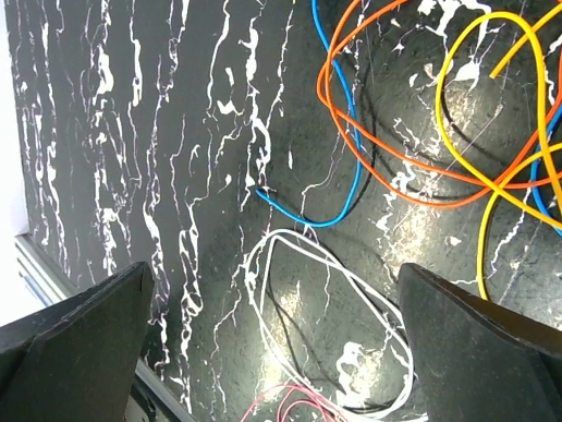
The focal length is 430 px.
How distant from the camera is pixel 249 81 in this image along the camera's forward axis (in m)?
0.259

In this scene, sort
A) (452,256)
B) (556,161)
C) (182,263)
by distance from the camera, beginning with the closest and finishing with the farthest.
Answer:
(556,161) → (452,256) → (182,263)

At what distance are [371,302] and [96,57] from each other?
31.8 cm

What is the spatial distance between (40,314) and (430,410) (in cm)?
10.4

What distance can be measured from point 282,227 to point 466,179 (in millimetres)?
120

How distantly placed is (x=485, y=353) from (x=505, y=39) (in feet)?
0.428

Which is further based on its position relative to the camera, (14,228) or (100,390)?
(14,228)

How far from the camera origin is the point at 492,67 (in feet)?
0.555

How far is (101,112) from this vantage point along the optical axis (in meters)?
0.394

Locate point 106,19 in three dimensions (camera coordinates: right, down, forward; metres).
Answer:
(-0.145, -0.159, 0.352)

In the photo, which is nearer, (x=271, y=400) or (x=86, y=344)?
(x=86, y=344)

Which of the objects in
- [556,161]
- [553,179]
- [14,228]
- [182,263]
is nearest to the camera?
[553,179]

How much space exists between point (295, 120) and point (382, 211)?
0.235 feet

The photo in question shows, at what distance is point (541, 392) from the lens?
68 millimetres

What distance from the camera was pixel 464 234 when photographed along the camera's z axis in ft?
0.631

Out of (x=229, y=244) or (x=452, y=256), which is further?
(x=229, y=244)

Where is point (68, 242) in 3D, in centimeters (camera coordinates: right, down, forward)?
(-26.8, 4.0, 53.2)

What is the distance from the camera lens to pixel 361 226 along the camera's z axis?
229 mm

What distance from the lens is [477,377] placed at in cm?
9.0

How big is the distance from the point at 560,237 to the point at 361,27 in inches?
4.79

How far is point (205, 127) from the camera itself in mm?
297

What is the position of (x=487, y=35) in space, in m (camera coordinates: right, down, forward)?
(0.081, -0.069, 0.168)

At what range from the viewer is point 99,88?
386 millimetres
